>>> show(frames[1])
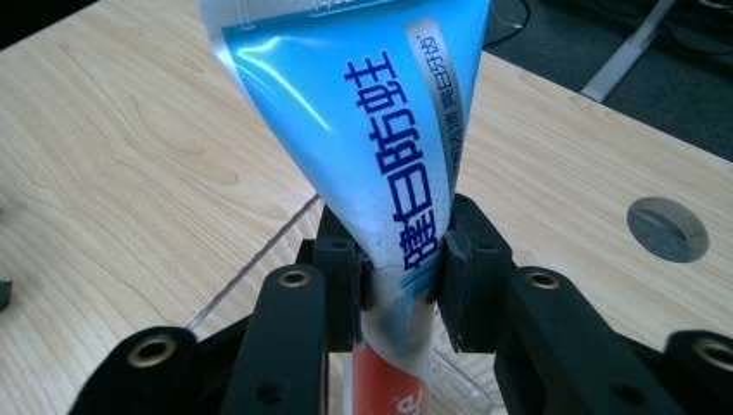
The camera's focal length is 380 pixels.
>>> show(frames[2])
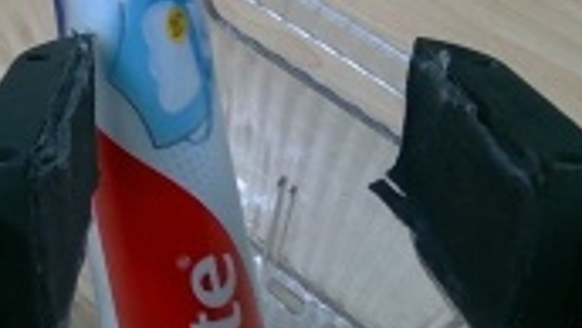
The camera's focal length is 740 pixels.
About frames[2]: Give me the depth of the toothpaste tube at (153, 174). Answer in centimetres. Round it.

about 10 cm

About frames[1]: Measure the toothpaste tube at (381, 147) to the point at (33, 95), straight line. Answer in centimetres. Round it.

about 39 cm

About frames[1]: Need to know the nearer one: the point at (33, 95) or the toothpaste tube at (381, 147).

the toothpaste tube at (381, 147)

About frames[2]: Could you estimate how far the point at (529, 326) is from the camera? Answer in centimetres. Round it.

about 8 cm

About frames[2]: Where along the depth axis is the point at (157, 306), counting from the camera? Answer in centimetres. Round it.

about 11 cm

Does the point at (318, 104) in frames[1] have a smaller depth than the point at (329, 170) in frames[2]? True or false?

true

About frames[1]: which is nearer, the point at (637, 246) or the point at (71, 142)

the point at (637, 246)

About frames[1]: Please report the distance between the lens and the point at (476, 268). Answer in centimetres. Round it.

about 8 cm

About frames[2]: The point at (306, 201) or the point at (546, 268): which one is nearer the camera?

the point at (546, 268)

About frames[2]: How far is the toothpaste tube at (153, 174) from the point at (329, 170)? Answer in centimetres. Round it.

about 7 cm

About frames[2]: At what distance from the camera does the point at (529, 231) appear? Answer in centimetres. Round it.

about 8 cm

